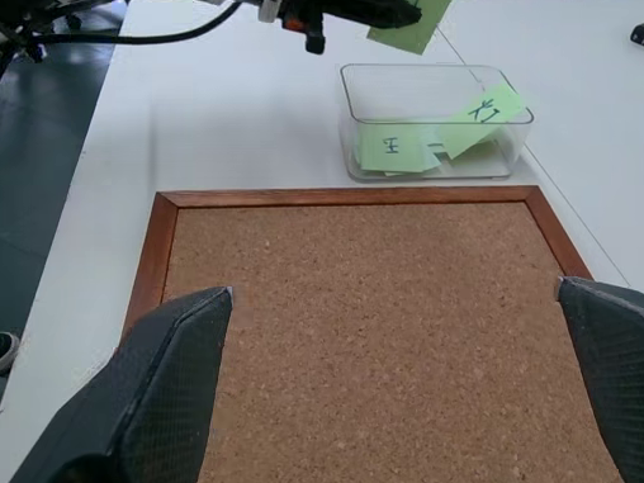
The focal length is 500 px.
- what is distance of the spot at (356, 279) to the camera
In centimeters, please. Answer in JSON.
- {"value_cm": 31.2}
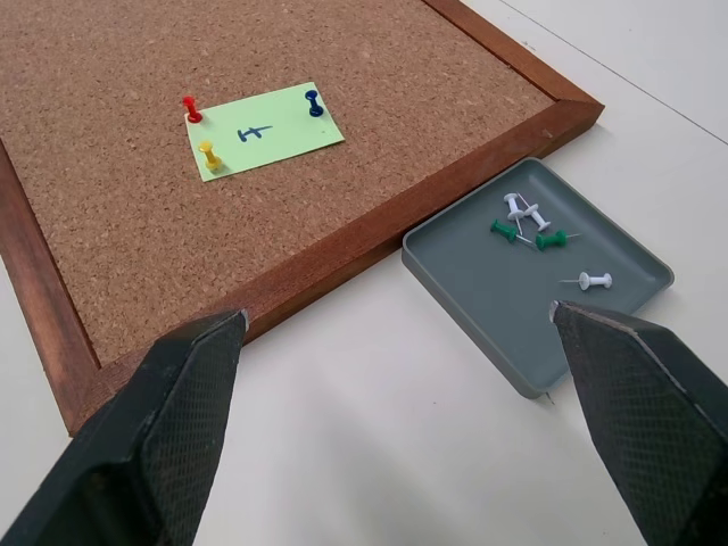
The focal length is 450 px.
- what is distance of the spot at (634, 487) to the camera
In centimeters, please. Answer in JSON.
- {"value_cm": 7.4}
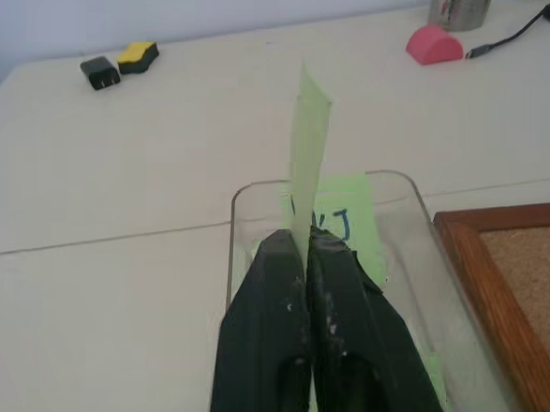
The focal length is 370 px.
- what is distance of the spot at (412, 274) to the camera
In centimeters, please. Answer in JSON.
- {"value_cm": 23.3}
